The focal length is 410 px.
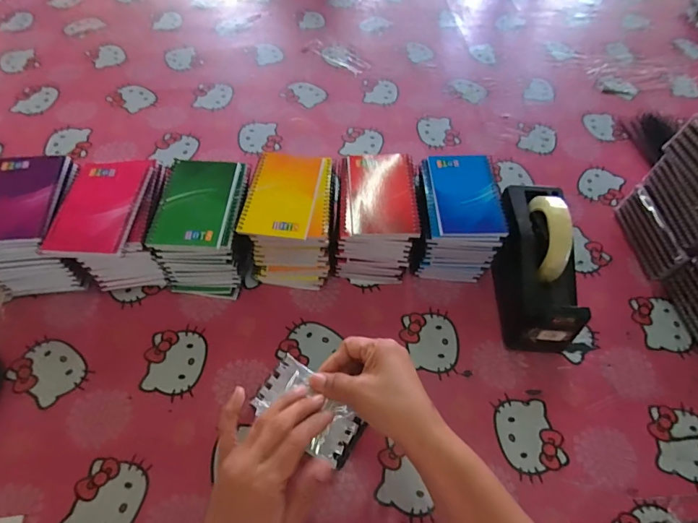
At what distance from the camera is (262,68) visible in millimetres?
822

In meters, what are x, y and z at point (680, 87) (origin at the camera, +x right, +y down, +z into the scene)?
(0.684, -0.360, 0.836)

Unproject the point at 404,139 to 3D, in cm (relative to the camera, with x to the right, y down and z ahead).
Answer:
(9.8, -21.7, 71.9)

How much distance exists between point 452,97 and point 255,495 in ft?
2.44

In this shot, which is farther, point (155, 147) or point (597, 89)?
point (597, 89)

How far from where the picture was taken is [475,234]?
489 mm

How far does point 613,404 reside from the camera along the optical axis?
490 millimetres

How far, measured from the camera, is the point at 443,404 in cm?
48.1

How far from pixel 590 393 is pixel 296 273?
0.39 metres

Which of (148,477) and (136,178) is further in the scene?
(136,178)

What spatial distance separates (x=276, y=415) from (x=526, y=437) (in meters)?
0.31

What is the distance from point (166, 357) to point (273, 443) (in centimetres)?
25.9

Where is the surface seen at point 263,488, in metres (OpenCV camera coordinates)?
(-0.061, 0.162, 0.289)

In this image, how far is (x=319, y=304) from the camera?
54.4 cm

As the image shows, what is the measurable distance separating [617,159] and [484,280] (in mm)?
377

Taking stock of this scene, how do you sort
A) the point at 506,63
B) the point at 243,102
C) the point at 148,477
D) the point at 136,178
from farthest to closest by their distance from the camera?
1. the point at 506,63
2. the point at 243,102
3. the point at 136,178
4. the point at 148,477

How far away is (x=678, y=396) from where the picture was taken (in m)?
0.50

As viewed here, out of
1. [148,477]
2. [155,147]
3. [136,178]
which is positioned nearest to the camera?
[148,477]

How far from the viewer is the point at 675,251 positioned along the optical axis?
21.70 inches

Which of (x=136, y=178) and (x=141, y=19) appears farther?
(x=141, y=19)

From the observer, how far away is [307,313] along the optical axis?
0.54 m

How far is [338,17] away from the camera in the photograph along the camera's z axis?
0.94 meters

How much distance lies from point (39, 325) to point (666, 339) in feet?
2.66
